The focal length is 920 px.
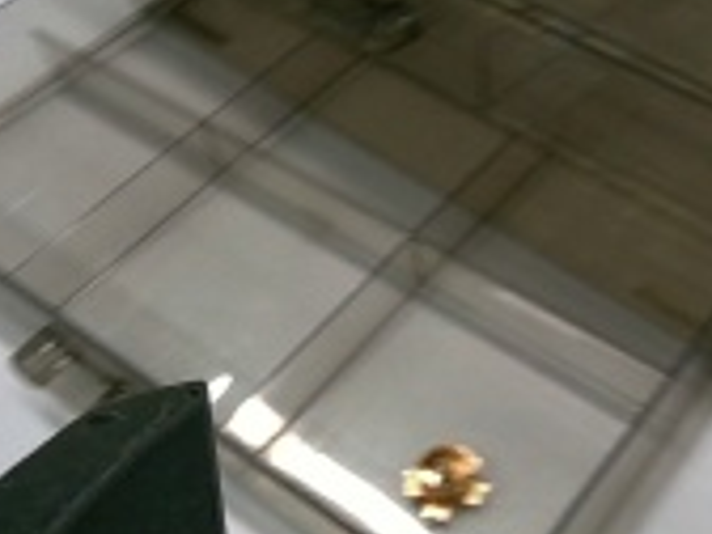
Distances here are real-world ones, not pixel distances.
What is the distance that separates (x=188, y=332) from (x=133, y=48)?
0.394ft

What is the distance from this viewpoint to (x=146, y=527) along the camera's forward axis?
8.1cm

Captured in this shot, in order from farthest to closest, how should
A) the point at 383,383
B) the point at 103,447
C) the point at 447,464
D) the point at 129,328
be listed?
the point at 129,328 > the point at 383,383 > the point at 447,464 > the point at 103,447

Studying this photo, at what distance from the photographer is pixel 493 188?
0.759 feet

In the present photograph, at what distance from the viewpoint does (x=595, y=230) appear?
0.211m

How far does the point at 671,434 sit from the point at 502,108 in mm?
83

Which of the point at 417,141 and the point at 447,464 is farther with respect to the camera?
the point at 417,141

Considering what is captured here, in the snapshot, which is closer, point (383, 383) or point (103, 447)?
point (103, 447)

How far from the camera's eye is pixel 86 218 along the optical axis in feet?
0.893

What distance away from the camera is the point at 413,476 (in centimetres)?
19.7

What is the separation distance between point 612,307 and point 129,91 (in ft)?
0.548

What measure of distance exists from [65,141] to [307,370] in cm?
11.6

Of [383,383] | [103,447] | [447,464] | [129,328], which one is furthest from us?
[129,328]

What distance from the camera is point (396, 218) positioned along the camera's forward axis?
0.826 ft

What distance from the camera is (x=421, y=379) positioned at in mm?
217

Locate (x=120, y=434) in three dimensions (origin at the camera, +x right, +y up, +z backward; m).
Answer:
(-0.020, -0.015, -0.084)

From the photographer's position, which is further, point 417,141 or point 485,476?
point 417,141

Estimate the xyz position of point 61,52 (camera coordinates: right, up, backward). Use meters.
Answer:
(-0.088, 0.065, -0.318)

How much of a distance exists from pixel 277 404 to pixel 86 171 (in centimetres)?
10.3

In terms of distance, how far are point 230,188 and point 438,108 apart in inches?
2.73

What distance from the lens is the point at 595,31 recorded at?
0.174 meters

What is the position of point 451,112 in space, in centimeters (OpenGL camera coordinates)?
(2.4, 3.7, -22.6)

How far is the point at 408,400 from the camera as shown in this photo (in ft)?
0.702
